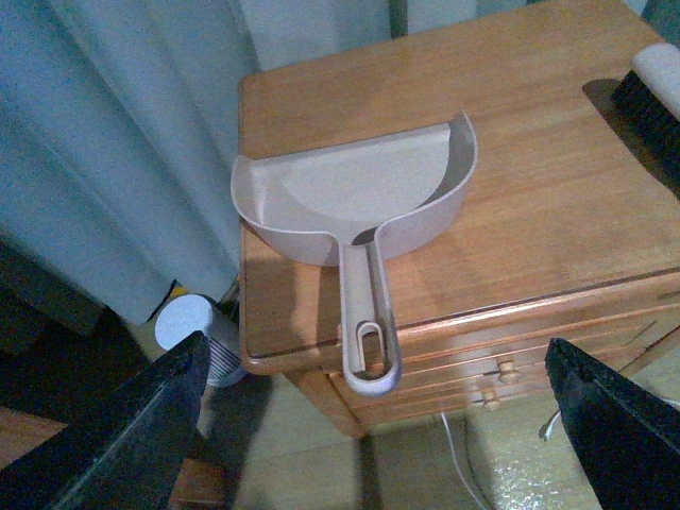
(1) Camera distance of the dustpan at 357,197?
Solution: 16.3 in
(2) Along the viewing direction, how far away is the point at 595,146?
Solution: 15.7 in
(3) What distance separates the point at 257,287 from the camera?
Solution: 14.8 in
